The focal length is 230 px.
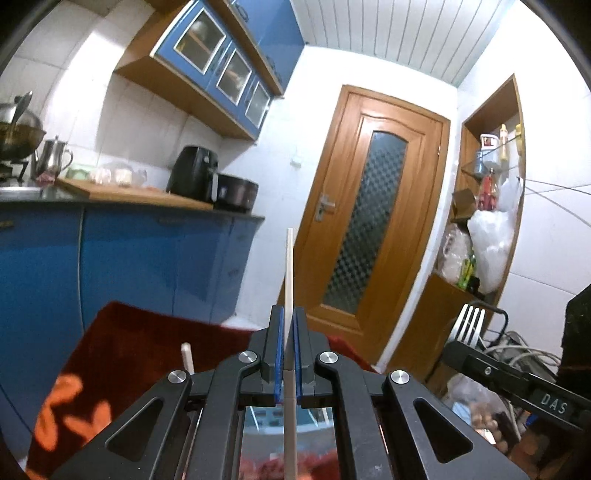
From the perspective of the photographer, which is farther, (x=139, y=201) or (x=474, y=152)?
(x=474, y=152)

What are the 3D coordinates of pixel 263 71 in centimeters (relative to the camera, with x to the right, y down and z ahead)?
(-16.9, -115.6, 111.1)

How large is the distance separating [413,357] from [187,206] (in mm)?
1344

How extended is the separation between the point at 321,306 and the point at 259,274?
49.3cm

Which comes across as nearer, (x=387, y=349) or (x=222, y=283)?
(x=222, y=283)

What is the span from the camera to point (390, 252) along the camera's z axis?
141.3 centimetres

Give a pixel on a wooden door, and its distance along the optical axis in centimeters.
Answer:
(369, 222), 143.4 centimeters

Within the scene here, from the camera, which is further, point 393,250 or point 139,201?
point 393,250

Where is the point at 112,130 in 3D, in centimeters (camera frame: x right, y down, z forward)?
(-82.1, -56.5, 69.8)

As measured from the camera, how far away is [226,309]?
5.016ft

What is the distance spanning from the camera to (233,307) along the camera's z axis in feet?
5.36

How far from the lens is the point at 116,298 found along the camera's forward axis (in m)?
0.56

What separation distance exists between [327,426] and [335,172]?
4.850 ft

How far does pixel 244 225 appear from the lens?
136.9 centimetres

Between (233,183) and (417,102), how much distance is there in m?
1.48

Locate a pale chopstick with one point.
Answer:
(289, 266)

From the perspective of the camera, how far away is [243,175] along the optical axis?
1573 mm

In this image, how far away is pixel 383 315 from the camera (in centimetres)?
145.3

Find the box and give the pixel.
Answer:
(273, 417)

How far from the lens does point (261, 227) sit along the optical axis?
1.59 meters
